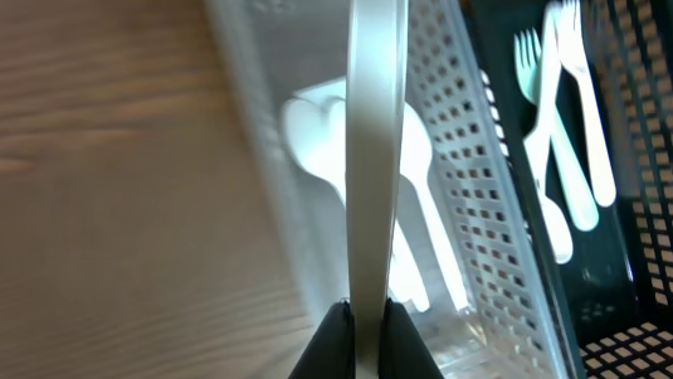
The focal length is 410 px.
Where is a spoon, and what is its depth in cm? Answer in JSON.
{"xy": [315, 146], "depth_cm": 29.8}
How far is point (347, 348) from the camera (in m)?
0.07
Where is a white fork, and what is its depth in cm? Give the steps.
Location: (569, 20)
Endpoints: (564, 2), (603, 206)
Apparent size = sqrt((603 - 564)^2 + (206 - 2)^2) = 208 px
Physical size ≈ 15.8 cm
Depth = focal length * physical size / apparent size = 410 * 15.8 / 208 = 31.1 cm
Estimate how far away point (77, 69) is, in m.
0.28
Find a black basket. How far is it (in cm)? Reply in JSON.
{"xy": [658, 292], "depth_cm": 30.9}
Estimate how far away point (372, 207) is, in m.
0.07
